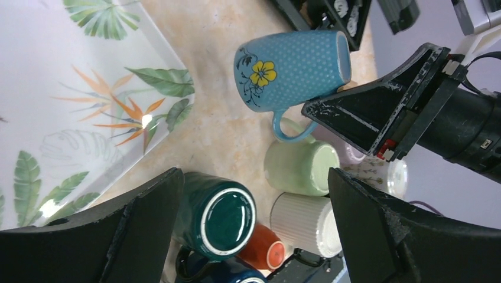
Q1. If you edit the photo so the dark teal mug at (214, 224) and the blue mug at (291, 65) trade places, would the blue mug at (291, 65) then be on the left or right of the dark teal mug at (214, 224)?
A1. left

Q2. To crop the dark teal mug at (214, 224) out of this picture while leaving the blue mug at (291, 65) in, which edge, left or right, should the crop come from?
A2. left

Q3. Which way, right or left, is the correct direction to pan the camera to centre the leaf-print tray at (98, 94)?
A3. left

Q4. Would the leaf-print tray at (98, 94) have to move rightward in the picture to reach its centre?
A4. yes

